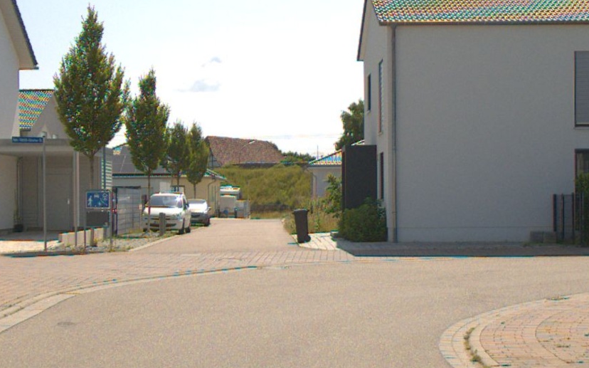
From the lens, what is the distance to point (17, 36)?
40.8 meters

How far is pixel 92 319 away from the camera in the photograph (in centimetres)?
1451

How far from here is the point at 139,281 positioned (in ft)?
67.8

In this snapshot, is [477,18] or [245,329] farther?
[477,18]

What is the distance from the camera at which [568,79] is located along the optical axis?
33.1 m

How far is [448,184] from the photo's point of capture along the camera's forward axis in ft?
108

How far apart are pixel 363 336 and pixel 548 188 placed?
68.6 feet

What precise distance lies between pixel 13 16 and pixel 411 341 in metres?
30.0

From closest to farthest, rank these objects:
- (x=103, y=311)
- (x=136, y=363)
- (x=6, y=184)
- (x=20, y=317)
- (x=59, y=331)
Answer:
(x=136, y=363) < (x=59, y=331) < (x=20, y=317) < (x=103, y=311) < (x=6, y=184)

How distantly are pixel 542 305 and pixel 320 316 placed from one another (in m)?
3.85

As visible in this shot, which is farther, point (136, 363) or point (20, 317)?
point (20, 317)

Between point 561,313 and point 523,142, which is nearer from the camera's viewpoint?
point 561,313

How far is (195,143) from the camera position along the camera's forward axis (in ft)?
249

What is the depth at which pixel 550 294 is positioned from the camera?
19.1 metres

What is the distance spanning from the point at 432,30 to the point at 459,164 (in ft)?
12.3

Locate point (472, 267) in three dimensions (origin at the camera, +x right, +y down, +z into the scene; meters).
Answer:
(3.82, 1.69, 24.54)

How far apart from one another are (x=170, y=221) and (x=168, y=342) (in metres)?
37.7

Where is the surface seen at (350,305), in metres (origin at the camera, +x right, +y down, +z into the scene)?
(0.82, 1.71, 16.88)

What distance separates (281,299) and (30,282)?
15.7ft

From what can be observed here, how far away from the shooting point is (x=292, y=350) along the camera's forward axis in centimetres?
1180

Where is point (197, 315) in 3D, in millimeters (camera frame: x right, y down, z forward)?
(-1282, 1653, 15137)

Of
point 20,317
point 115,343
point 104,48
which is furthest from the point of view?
point 104,48

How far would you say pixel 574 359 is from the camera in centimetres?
1108
